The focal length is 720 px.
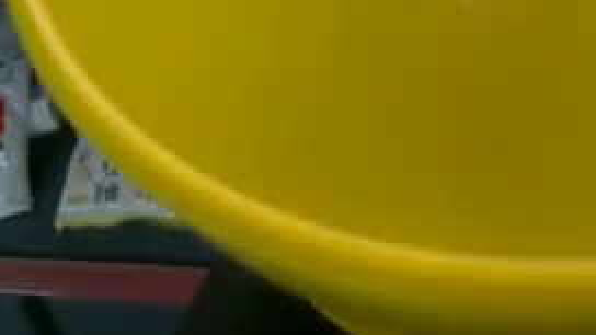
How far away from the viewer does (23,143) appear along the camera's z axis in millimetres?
723

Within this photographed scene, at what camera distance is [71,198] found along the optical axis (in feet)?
2.202

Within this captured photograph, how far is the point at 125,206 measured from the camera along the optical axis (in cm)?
65.1

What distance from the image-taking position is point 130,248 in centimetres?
64.9

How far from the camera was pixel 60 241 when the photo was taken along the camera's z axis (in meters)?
0.685

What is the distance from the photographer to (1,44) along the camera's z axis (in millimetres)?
758
